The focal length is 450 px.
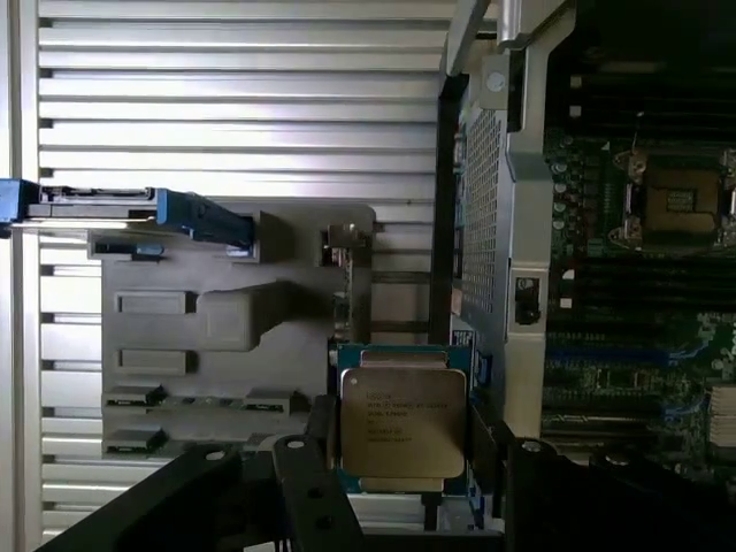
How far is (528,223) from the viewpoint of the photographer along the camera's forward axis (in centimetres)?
18.5

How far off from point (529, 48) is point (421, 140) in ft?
0.51

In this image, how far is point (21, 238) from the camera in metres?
0.37

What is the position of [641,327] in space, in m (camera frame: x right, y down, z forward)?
(0.206, 0.035, 0.338)

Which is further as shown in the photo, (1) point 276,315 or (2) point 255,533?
(1) point 276,315

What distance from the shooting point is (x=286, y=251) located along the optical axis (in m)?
0.35

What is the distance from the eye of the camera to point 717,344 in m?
0.34

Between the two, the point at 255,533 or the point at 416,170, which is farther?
the point at 416,170

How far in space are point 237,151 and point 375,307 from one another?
165 millimetres

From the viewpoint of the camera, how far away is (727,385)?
13.24 inches

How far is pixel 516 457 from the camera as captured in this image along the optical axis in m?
0.10

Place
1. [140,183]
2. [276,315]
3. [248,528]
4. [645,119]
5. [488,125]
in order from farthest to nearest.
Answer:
1. [140,183]
2. [645,119]
3. [276,315]
4. [488,125]
5. [248,528]

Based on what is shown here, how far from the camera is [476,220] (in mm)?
257

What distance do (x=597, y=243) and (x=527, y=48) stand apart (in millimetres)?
187

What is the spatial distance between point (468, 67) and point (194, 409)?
1.016 feet

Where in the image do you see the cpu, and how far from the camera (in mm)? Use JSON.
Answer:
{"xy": [403, 421], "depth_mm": 139}

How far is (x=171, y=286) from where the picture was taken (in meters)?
0.35

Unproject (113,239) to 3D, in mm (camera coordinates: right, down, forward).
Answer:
(-181, -30, 319)
